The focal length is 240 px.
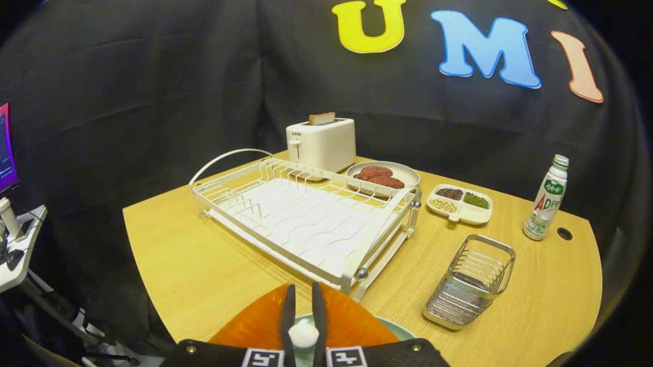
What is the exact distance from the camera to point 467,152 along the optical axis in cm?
67.2

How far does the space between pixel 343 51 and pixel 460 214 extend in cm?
74.8

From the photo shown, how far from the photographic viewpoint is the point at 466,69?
561mm

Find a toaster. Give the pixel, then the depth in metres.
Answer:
(322, 143), 0.603 metres

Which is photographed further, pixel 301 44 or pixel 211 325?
pixel 301 44

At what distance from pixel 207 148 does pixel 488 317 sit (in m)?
1.10

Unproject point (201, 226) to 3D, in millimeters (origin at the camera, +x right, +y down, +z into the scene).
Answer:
(-255, 99, 433)

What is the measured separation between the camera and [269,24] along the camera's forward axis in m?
0.88

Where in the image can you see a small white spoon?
[303,335]

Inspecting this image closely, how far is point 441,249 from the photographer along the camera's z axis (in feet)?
1.18

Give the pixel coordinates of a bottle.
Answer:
[547,199]

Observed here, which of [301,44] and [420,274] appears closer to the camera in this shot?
[420,274]

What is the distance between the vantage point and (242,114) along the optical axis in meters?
1.01

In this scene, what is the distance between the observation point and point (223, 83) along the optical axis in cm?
88.4

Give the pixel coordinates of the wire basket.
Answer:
(471,282)

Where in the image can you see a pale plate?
(398,330)

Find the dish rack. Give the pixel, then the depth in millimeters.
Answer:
(307,221), 436 millimeters

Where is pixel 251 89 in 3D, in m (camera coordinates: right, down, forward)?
(-0.338, -0.508, 0.991)

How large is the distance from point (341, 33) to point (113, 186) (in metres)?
1.12

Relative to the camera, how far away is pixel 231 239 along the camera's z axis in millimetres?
395

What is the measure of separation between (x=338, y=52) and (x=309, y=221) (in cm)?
74.4

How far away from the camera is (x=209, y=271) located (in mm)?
313

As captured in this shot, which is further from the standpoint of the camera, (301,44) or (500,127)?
(301,44)
